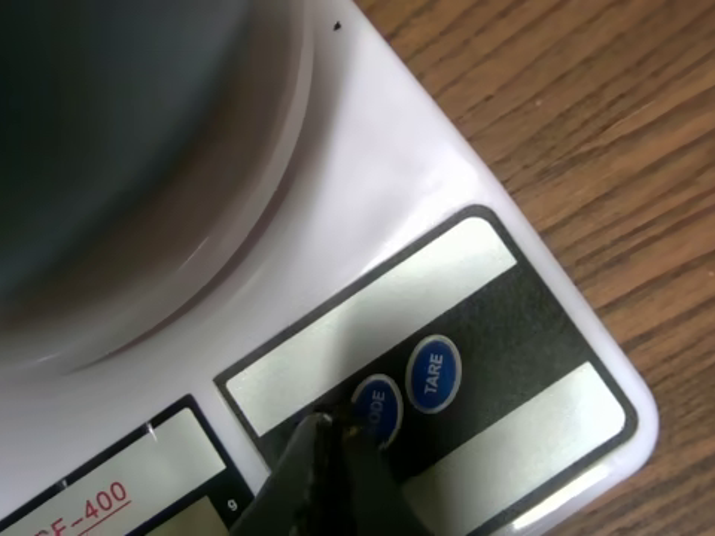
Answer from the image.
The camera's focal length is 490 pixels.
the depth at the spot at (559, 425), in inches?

3.8 in, roughly.

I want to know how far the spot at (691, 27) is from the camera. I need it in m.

It's 0.127 m away.

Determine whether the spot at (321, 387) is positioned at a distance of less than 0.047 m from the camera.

No

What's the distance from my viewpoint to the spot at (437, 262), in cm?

It's 10.2 cm away.

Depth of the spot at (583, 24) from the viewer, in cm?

Looks like 13.0 cm.

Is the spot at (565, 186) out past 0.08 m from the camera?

Yes

